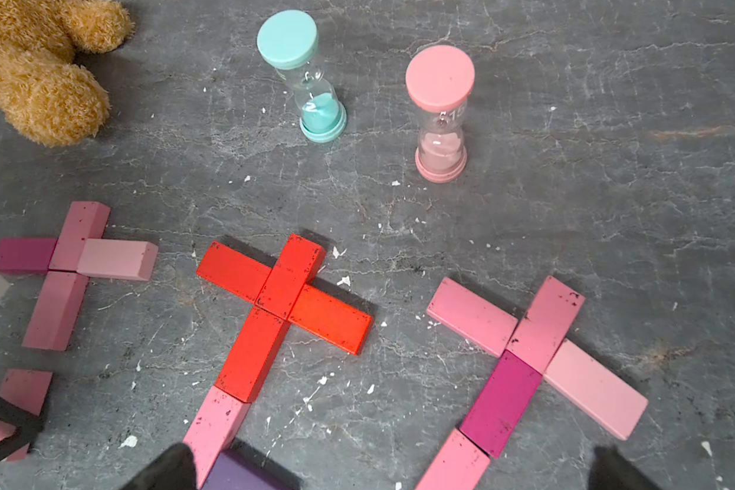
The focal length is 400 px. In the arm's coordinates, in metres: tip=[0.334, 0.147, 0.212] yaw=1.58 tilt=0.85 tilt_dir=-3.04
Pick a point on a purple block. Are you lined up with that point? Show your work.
Purple block: pixel (498, 408)
Where the gripper would land if lowered straight down: (430, 428)
Gap right in the image ≈ 0.046 m
Gap up in the image ≈ 0.013 m
Image right, in the arm's axes = (cos(yaw), sin(yaw)) = (cos(1.58), sin(1.58)) = (-0.009, 1.000)
Image up, in the arm's axes = (-sin(yaw), cos(yaw)) = (-1.000, -0.009)
Move = gap right · image right + gap up · image up = 0.046 · (-0.009, 1.000) + 0.013 · (-1.000, -0.009) = (-0.013, 0.046) m
Target = tip + move = (0.334, 0.147) + (-0.013, 0.046) = (0.321, 0.193) m
Length of the move = √((-0.013)² + 0.046²) = 0.048 m
Lined up (within 0.02 m)? 0.048 ≥ 0.02, so no
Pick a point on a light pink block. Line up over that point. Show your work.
Light pink block: pixel (577, 374)
Where the gripper would land if lowered straight down: (430, 428)
Gap right in the image ≈ 0.099 m
Gap up in the image ≈ 0.032 m
Image right, in the arm's axes = (cos(yaw), sin(yaw)) = (cos(1.58), sin(1.58)) = (-0.009, 1.000)
Image up, in the arm's axes = (-sin(yaw), cos(yaw)) = (-1.000, -0.009)
Move = gap right · image right + gap up · image up = 0.099 · (-0.009, 1.000) + 0.032 · (-1.000, -0.009) = (-0.033, 0.099) m
Target = tip + move = (0.334, 0.147) + (-0.033, 0.099) = (0.301, 0.246) m
Length of the move = √((-0.033)² + 0.099²) = 0.104 m
Lined up before the move (within 0.02 m)? 0.104 ≥ 0.02, so no
